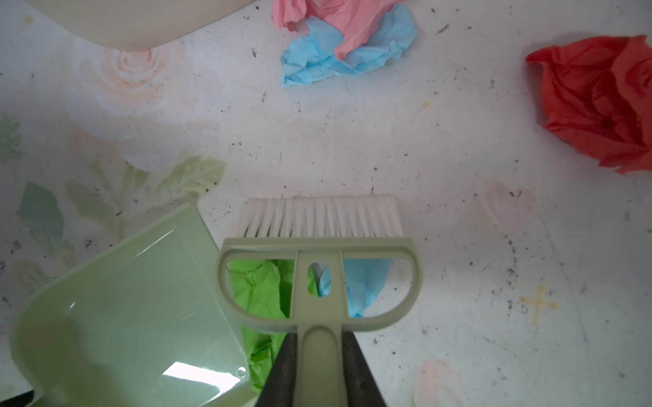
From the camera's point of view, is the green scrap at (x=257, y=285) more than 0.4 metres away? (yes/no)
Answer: No
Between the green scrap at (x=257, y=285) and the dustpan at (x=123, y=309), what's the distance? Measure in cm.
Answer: 9.6 centimetres
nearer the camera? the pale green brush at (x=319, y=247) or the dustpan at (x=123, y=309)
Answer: The pale green brush
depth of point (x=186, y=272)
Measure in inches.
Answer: 6.4 inches
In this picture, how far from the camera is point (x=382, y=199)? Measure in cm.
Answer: 15.3 centimetres
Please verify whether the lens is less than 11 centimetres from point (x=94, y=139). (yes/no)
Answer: No
